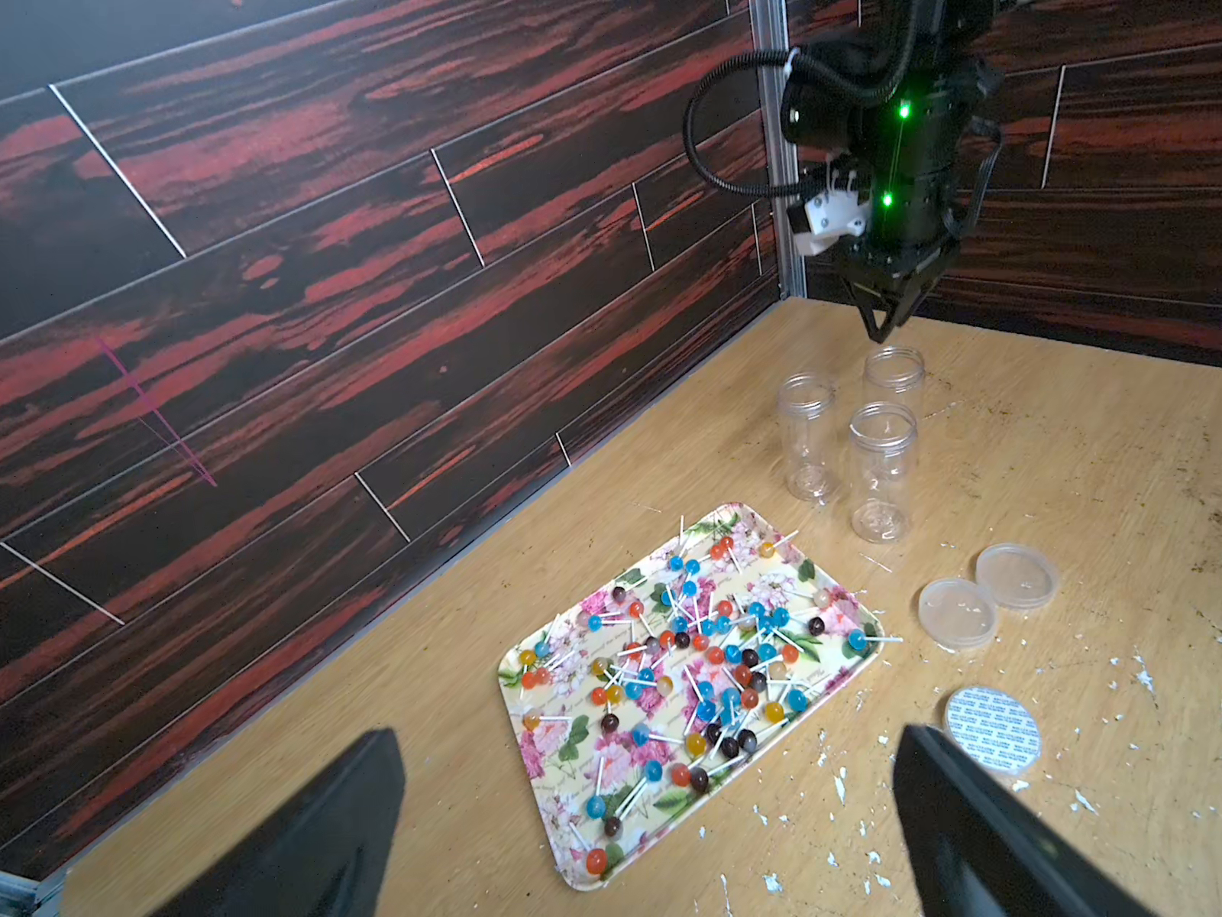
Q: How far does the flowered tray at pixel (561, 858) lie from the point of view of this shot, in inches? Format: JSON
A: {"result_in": 14.4}
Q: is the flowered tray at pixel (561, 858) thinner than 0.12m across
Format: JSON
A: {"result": false}
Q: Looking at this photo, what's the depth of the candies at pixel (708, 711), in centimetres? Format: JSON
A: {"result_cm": 41.0}
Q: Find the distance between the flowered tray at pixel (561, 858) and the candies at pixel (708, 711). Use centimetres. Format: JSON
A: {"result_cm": 14.3}
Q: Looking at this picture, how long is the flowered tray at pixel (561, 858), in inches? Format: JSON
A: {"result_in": 11.9}
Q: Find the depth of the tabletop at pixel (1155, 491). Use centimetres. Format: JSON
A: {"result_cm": 44.2}
